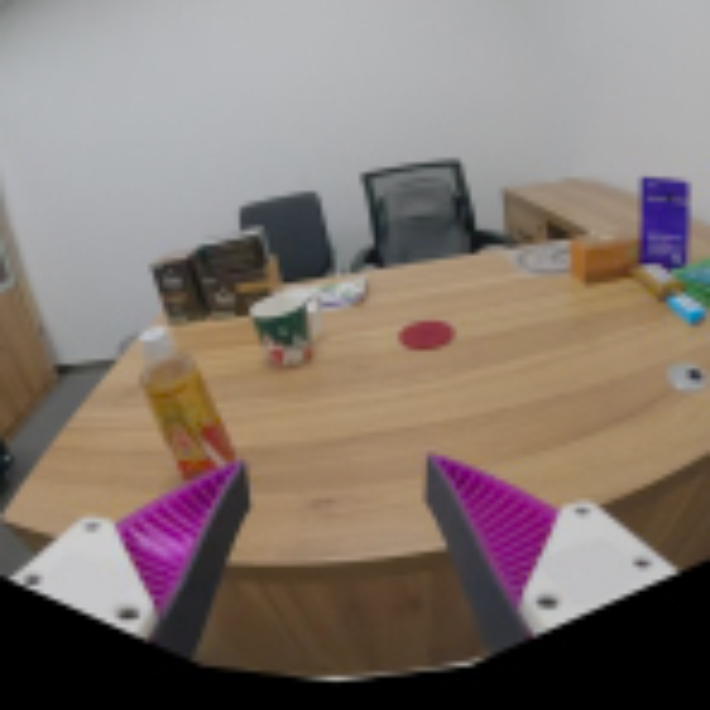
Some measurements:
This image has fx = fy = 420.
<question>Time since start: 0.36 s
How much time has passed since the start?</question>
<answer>0.36 s have passed since the start.</answer>
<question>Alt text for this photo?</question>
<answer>An open gripper faces a wooden desk holding a drink bottle, a mug, boxes and other small items.</answer>
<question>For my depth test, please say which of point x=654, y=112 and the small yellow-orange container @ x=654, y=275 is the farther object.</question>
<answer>Point x=654, y=112</answer>
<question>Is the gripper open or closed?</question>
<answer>It's open.</answer>
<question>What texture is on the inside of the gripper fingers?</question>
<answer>Purple parallel ribs.</answer>
